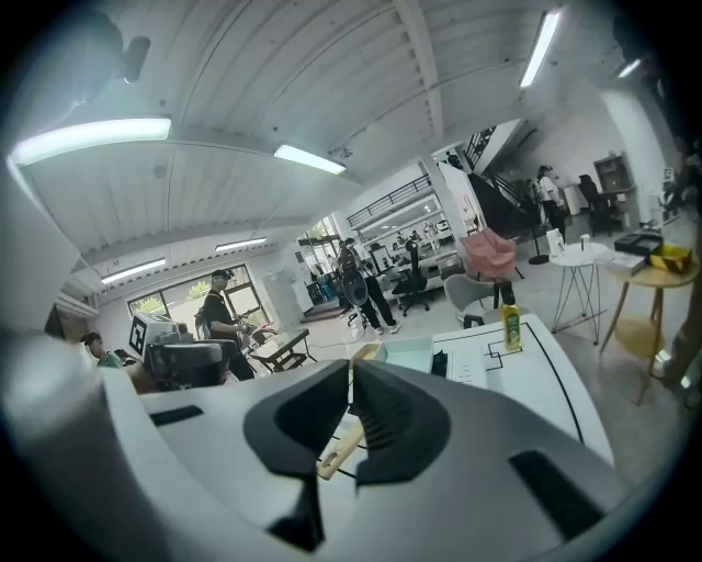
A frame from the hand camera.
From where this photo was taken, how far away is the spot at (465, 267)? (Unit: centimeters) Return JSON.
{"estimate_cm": 251}
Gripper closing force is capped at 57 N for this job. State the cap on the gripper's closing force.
The gripper's closing force is capped at 57 N.
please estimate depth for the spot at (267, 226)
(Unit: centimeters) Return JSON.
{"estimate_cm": 341}
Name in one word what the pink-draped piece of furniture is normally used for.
Sitting
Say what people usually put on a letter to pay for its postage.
A stamp
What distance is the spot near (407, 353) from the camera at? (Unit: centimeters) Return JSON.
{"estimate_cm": 42}
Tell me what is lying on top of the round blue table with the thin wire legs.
That round table is white, not blue.
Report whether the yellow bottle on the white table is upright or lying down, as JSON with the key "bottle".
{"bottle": "upright"}
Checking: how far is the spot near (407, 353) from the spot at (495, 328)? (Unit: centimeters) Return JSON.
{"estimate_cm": 35}
